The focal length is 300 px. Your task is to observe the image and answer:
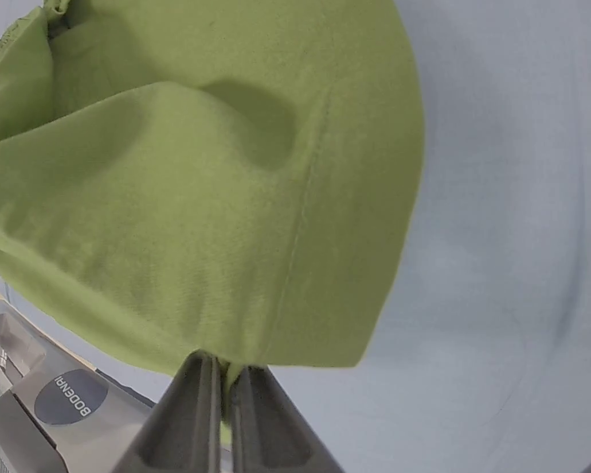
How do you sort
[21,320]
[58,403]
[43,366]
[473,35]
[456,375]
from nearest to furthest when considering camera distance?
[473,35] < [456,375] < [58,403] < [43,366] < [21,320]

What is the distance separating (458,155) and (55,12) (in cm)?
25.4

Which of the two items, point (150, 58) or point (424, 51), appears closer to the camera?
point (424, 51)

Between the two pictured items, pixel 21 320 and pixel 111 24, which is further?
pixel 21 320

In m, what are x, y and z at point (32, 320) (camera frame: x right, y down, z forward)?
(-0.292, 0.108, 0.252)

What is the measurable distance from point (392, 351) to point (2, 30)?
0.600 m

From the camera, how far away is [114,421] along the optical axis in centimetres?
19.7

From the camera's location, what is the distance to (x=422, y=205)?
99mm

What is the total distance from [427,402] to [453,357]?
2.1cm

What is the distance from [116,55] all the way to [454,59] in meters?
0.164

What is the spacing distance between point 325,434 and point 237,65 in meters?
0.162

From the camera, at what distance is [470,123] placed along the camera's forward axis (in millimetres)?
89

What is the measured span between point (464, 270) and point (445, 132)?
44 millimetres

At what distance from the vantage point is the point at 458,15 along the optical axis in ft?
0.268

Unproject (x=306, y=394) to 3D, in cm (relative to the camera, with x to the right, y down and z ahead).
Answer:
(0.7, 6.9, 12.6)

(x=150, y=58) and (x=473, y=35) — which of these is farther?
(x=150, y=58)

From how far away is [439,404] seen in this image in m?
0.105

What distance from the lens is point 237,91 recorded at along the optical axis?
107 mm

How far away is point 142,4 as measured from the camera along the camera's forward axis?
113 millimetres

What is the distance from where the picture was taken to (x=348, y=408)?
11.9cm

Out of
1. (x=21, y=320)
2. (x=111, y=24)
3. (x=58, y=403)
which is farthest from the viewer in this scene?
(x=21, y=320)

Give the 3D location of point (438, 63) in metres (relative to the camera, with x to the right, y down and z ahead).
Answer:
(0.050, -0.055, 0.088)

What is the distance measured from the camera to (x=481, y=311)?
9.7cm
